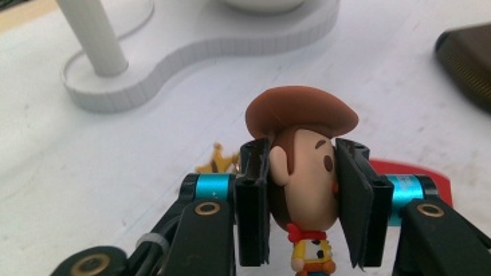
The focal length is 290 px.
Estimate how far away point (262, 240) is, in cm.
8.1
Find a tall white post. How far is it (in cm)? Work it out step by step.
Location: (103, 56)
Edge pixels: (80, 41), (110, 26)
Size in the image = sqrt((110 - 80)^2 + (41 - 26)^2) = 34 px
Physical size: about 1.9 cm
Depth = focal length * physical size / size in the image = 290 * 1.9 / 34 = 16.2 cm
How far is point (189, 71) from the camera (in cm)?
20.8
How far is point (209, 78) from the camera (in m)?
0.206
